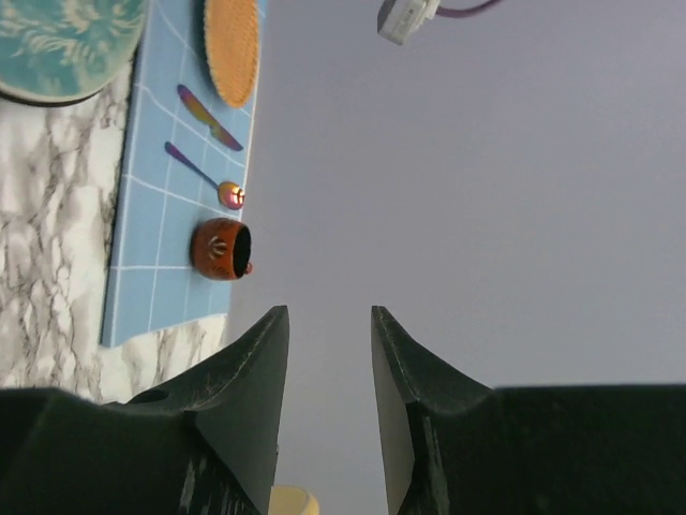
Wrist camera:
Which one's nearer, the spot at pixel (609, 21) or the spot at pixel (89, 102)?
the spot at pixel (89, 102)
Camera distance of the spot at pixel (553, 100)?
65.9 cm
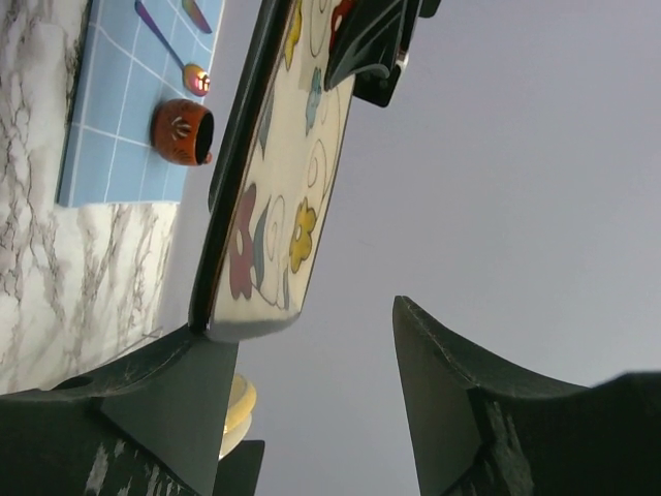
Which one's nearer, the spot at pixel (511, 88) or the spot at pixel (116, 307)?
the spot at pixel (116, 307)
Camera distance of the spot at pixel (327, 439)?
74.3 cm
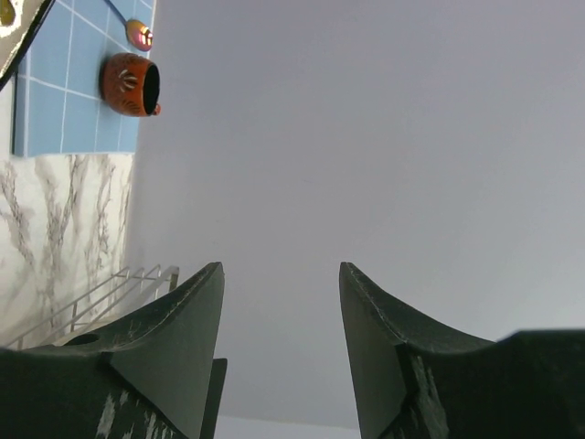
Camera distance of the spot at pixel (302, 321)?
74.3 cm
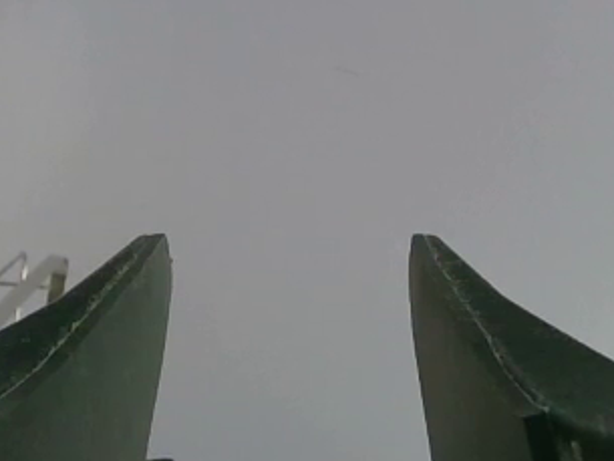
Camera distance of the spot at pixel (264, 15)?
66.9 cm
